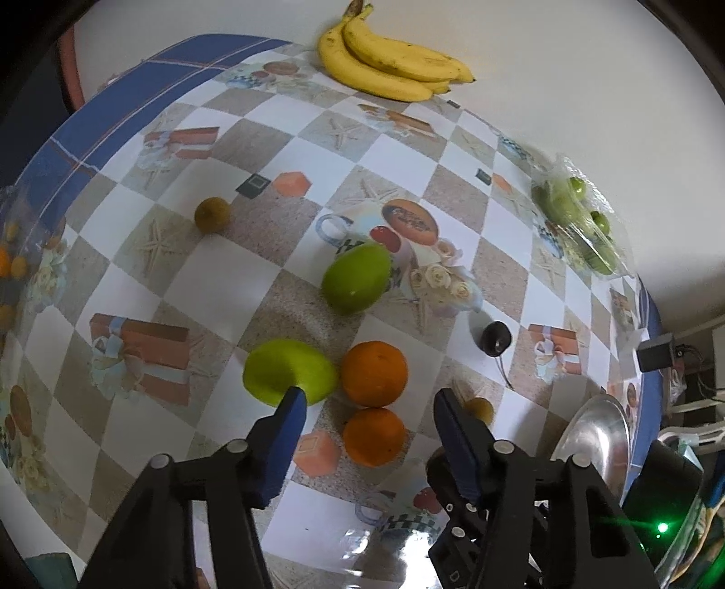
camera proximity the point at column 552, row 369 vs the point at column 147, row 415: The point at column 147, row 415
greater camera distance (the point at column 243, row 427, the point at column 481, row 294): The point at column 481, row 294
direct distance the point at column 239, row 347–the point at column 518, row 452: 6.4 in
